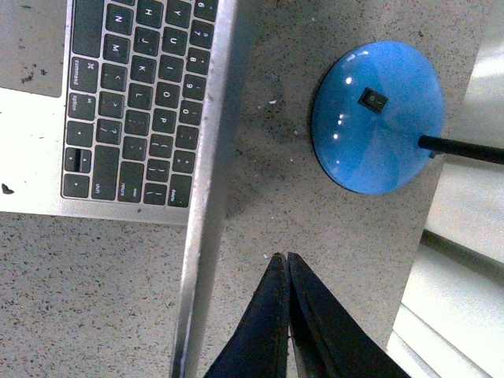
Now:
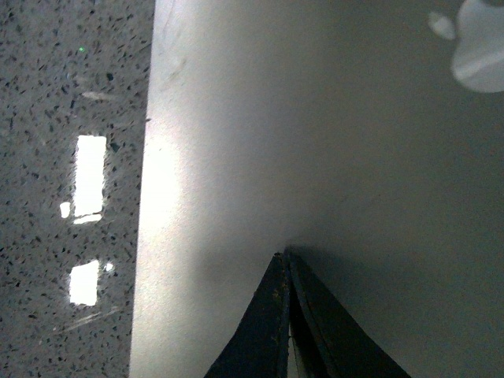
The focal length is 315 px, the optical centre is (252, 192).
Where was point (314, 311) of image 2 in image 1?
on the gripper
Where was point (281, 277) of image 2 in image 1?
on the gripper
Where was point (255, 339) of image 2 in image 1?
on the gripper
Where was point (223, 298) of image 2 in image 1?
out of view
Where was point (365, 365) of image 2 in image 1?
on the gripper
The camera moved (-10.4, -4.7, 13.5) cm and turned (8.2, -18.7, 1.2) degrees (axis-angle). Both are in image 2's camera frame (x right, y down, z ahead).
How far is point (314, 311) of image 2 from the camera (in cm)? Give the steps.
Same point in image 1: it moves with the camera, so can't triangulate
Estimated depth ≈ 7.2 cm
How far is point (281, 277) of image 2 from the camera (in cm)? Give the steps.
Same point in image 1: it moves with the camera, so can't triangulate
Estimated depth ≈ 8.3 cm
